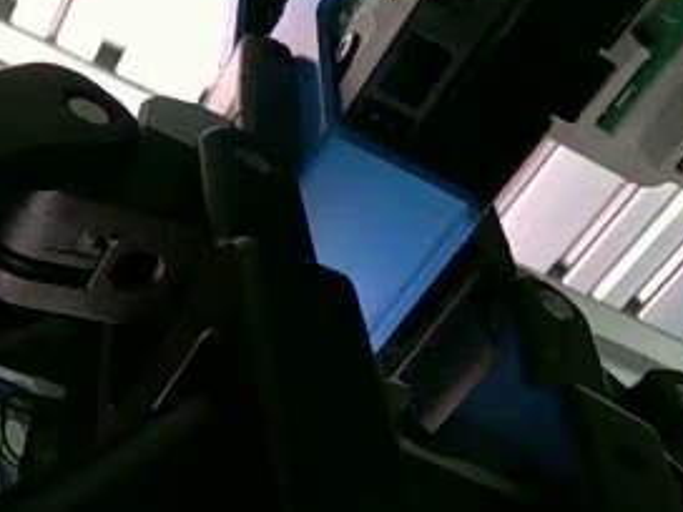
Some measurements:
### Taking 60 millimetres as the threshold, is the point at <586, 440> beyond it from the camera? (yes/no)
Yes.

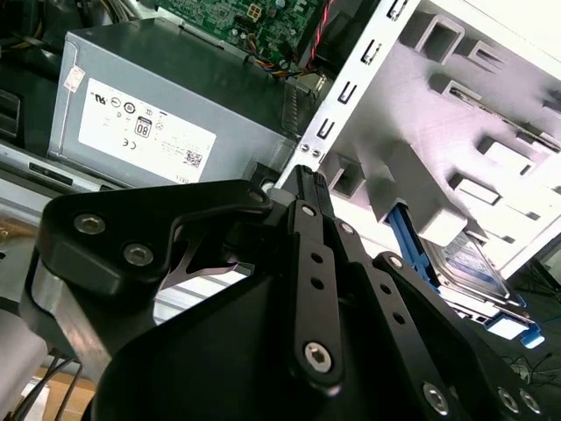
### Taking 730 millimetres as the threshold, is the point at <514, 90> beyond it from the camera? (yes/no)
No.

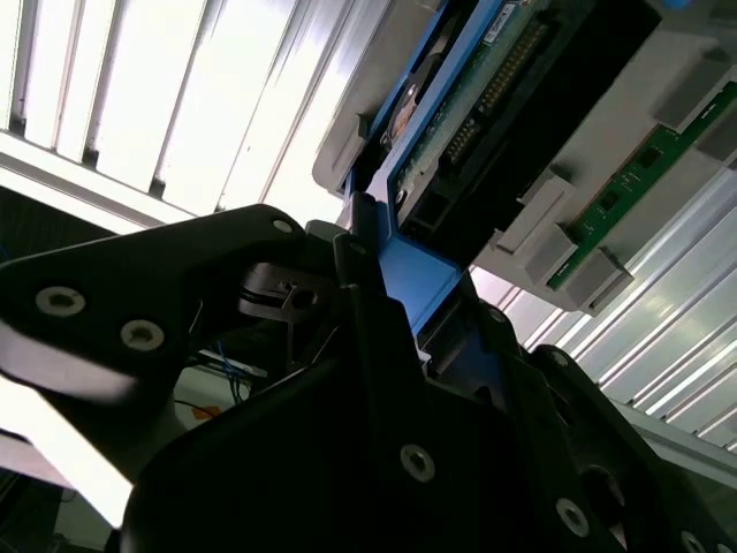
### Taking 520 millimetres as the threshold, is the point at <36, 241> beyond it from the camera? (yes/no)
Yes.

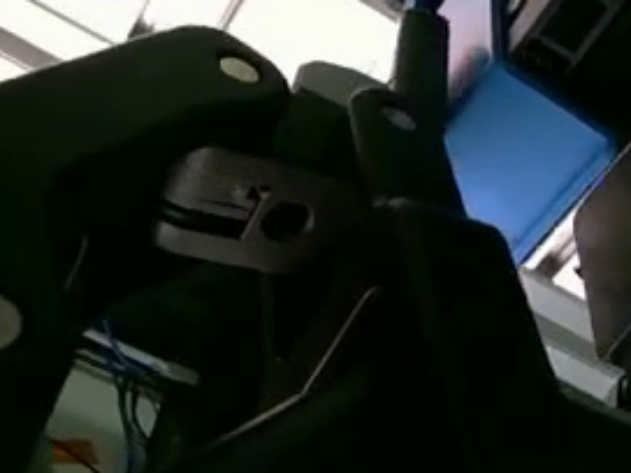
### Taking 70 millimetres as the threshold, is the point at <467, 137> beyond it from the camera? (yes/no)
Yes.

